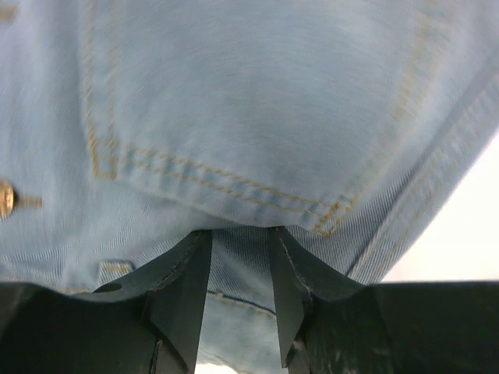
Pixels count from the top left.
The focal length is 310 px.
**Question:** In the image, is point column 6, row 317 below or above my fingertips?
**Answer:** below

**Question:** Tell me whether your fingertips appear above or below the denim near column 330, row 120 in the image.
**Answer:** below

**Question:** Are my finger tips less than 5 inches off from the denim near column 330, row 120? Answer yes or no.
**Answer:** yes

